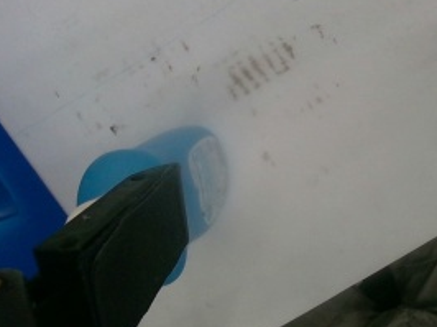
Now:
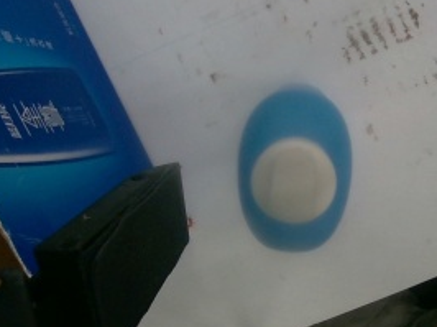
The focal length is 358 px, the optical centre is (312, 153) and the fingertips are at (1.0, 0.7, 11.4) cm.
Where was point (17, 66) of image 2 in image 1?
out of view
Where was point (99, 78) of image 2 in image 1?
[1, 145]
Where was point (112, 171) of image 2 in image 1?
[15, 233]
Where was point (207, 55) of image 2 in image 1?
[104, 109]
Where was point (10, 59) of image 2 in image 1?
out of view
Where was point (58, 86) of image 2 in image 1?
out of view
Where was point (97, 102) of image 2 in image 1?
out of view
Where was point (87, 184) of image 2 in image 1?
out of view
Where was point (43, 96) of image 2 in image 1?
out of view
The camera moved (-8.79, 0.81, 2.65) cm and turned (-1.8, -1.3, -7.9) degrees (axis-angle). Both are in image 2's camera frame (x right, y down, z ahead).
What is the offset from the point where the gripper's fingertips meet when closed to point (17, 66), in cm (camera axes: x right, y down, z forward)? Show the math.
In image 1: out of view, so can't triangulate
Depth by eye: about 20.8 cm
Right of the camera: about -17.4 cm
Down from the camera: about -5.1 cm
Offset = (right, down, depth) - fingertips = (-17.4, -5.1, 20.8) - (1.0, 0.7, 11.4) = (-18.4, -5.8, 9.4) cm
Between the fingers? no
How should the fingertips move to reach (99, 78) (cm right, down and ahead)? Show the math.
In image 1: (1, 145)
Lens distortion: small
With the camera's turn undone = (1, 145) rotated by (1.8, 1.3, 7.9) degrees = (19, 93)
Disparity in x = 19 - 99 = -80 px
Pixels from centre = 19 - 312 = -293 px
Depth = (focal length * move right - pixels from centre * move ahead) / disparity = (358 * (-8.79) - (-293) * 2.65) / (-80) = (-3146.82 - (-776.45)) / (-80) = -2370.37 / (-80) = 29.6 cm
Right of the camera: about -17.8 cm
Down from the camera: about -6.3 cm
Offset = (right, down, depth) - fingertips = (-17.8, -6.3, 29.6) - (1.0, 0.7, 11.4) = (-18.8, -7.0, 18.2) cm
Between the fingers? no
